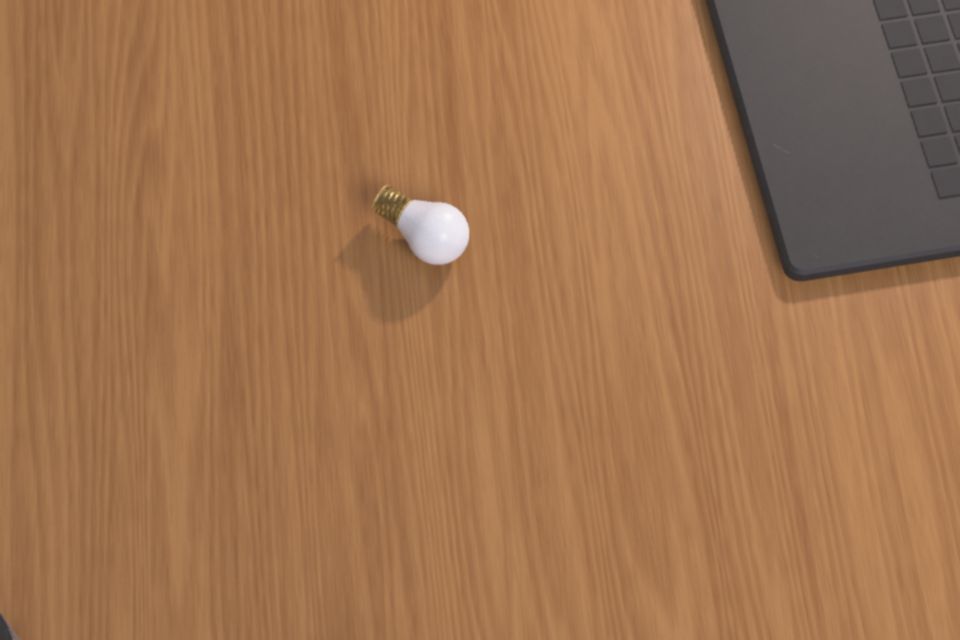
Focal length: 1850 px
| the bulb at (425, 225) depth | 94.3 centimeters. |
| sensor-to-pixel (936, 38) distance | 102.1 centimeters. |
| camera depth of pixel (843, 51) | 101.7 centimeters. |
| the bulb at (425, 225)–pixel (594, 269) distance | 9.4 centimeters. |
| estimated 3D distance, pixel (936, 38) to pixel (780, 217) | 14.7 centimeters. |
| camera depth of pixel (934, 5) | 103.1 centimeters. |
| distance from camera to pixel (594, 269) | 96.9 centimeters. |
| pixel (780, 217) range from camera | 97.2 centimeters. |
